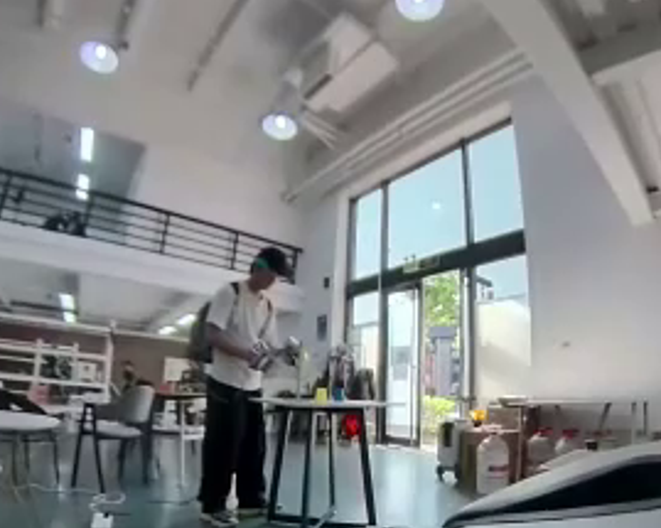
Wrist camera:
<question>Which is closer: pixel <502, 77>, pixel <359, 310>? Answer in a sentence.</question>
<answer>Pixel <502, 77> is closer to the camera.</answer>
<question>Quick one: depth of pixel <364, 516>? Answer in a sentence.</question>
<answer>Pixel <364, 516> sits about 6.3 feet away.</answer>
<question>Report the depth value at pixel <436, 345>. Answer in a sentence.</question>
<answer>It's 15.5 feet away.</answer>
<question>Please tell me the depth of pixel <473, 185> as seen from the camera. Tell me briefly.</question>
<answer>Roughly 16.1 feet.</answer>
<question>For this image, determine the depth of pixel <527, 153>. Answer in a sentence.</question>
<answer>That's 13.2 feet.</answer>
